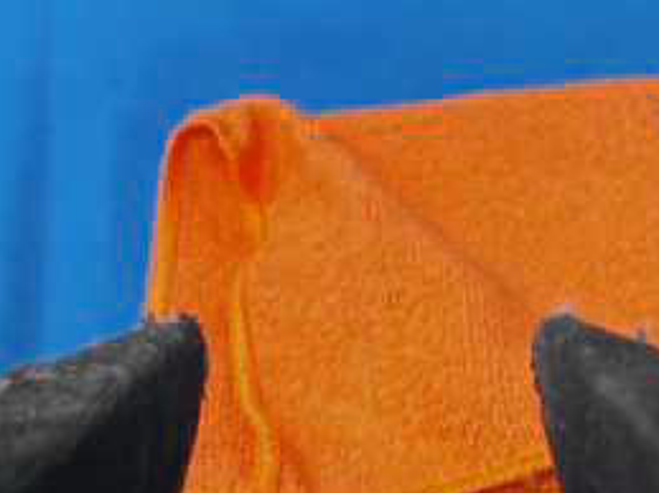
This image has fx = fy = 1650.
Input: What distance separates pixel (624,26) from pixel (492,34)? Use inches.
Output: Approx. 1.7 inches
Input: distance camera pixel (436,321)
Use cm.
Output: Approx. 41.1 centimeters
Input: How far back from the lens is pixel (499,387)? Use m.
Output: Approx. 0.393 meters
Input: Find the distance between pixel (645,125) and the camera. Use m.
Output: Approx. 0.472 meters
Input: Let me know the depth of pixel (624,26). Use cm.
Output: Approx. 53.3 centimeters
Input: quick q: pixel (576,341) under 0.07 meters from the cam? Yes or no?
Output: No
